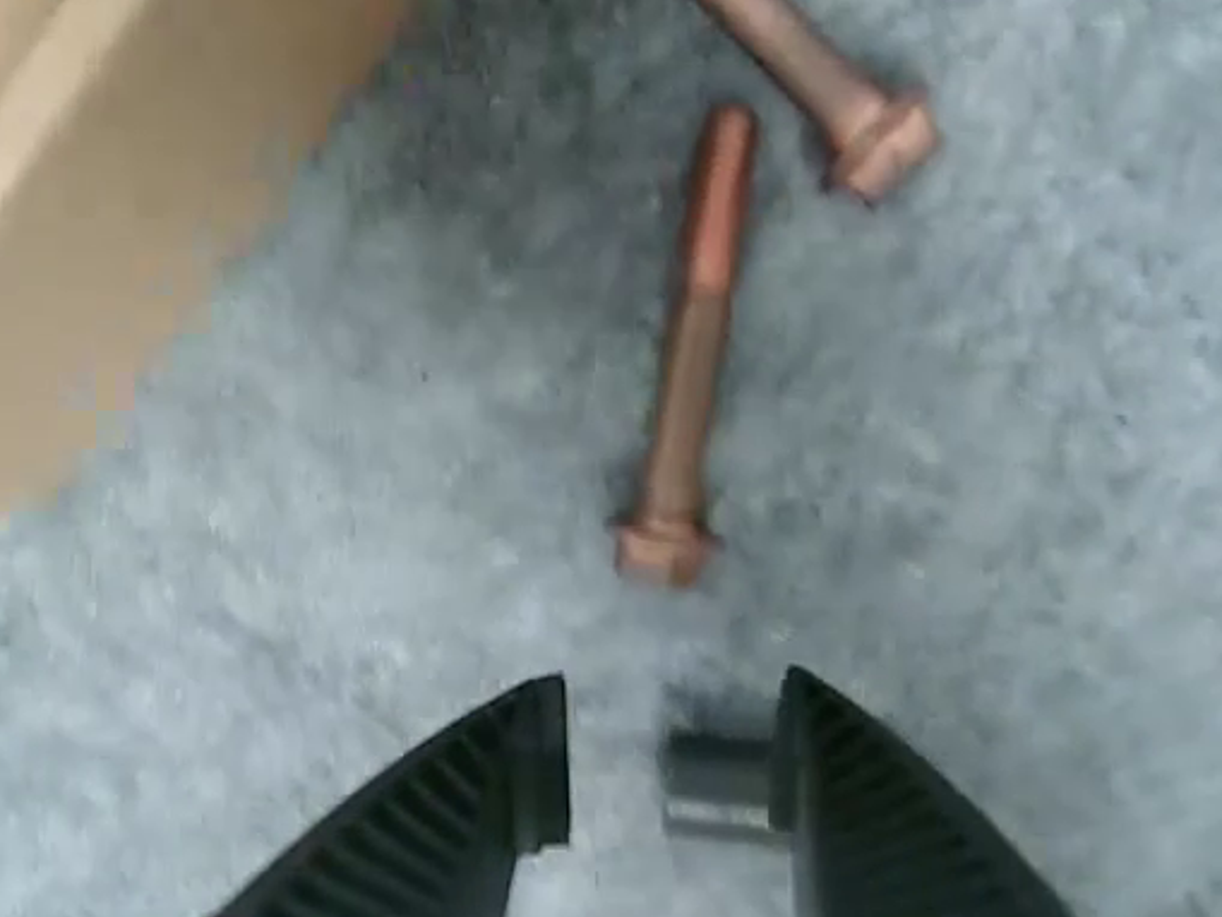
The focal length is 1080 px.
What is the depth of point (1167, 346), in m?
0.18
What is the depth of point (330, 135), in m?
0.18
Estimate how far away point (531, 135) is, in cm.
17.8
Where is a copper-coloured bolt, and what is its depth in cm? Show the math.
Pixel: (687, 346)
Edge pixels: (660, 583), (713, 105)
Span in pixels = sqrt((713 - 660)^2 + (583 - 105)^2) = 481 px
True span ≈ 7.6 cm
Distance from the camera = focal length * true span / span in pixels = 1080 * 7.6 / 481 = 17.1 cm
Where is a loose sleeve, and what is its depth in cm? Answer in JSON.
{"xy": [711, 786], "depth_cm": 18.5}
